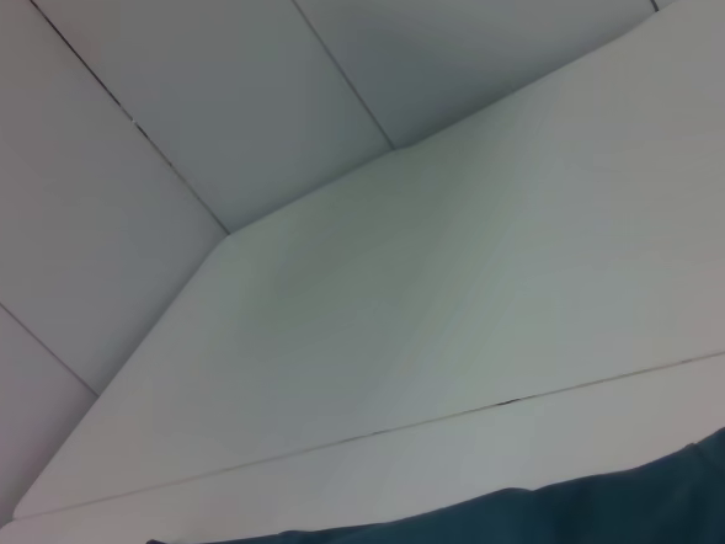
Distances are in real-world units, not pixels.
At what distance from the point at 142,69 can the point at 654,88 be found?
783 mm

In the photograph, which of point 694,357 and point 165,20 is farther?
point 165,20

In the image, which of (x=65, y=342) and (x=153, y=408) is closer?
(x=153, y=408)

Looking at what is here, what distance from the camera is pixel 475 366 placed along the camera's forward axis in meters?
0.555

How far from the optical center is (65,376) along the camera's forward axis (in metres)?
1.070

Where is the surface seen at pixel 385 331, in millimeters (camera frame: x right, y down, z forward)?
(22, 55, 686)

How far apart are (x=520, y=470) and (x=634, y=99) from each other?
460 millimetres

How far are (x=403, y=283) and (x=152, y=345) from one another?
517 millimetres

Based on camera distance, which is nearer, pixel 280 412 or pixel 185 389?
pixel 280 412

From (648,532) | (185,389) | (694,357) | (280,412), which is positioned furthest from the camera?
(185,389)

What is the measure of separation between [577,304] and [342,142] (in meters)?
0.669

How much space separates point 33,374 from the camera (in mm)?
1033

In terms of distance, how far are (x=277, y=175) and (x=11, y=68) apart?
417mm

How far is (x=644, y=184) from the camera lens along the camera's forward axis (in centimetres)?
61.2

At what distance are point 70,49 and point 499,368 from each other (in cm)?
96.8

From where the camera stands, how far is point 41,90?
1143 millimetres

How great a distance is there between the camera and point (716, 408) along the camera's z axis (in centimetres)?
39.0

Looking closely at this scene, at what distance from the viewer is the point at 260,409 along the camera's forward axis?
2.359 feet

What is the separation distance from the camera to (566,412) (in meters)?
0.456

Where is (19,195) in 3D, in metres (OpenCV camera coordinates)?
(-0.490, -0.110, 1.077)

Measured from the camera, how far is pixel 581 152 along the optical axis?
0.730 m

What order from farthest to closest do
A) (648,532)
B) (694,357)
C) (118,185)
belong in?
(118,185), (694,357), (648,532)

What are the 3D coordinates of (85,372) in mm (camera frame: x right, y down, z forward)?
(-404, 146, 1094)
